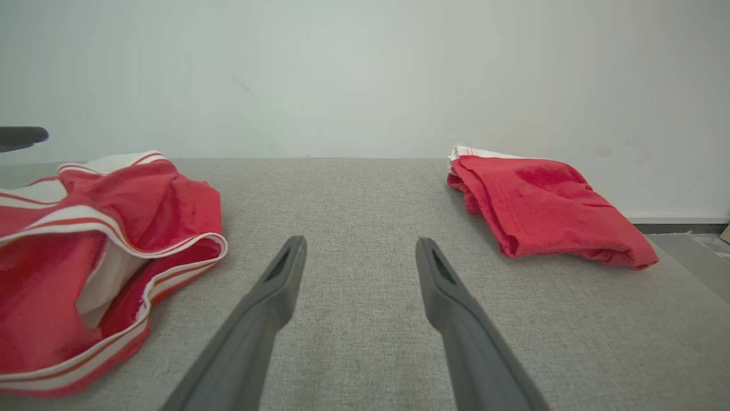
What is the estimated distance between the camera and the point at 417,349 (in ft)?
0.553

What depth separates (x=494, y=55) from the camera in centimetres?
56.9

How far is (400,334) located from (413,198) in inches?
6.48

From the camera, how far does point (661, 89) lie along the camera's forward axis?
1.946 ft

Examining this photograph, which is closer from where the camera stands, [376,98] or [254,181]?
[254,181]

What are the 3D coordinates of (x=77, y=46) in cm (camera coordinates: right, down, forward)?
(-60.9, -34.2, 56.5)

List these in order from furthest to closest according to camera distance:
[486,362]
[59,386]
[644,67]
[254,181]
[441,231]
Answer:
[644,67] > [254,181] > [441,231] > [59,386] > [486,362]

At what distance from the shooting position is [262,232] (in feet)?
0.816

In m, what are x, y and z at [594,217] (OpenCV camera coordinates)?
(0.191, 0.010, 0.224)

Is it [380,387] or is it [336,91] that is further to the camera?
[336,91]

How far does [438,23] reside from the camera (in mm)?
541

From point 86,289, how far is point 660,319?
37.6 centimetres

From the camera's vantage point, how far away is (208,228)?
21.6 centimetres

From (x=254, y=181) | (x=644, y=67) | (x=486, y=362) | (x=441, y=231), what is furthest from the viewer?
(x=644, y=67)

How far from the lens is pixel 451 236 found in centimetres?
25.4

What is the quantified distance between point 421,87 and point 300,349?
0.581 meters

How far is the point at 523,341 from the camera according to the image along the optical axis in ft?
0.576

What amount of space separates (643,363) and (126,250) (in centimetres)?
32.1

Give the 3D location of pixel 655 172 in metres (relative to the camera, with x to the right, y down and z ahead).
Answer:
(0.786, -0.089, 0.711)

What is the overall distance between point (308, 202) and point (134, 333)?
6.87 inches

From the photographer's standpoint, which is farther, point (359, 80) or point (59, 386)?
point (359, 80)

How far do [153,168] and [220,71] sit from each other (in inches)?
18.94

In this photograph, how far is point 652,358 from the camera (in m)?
0.168
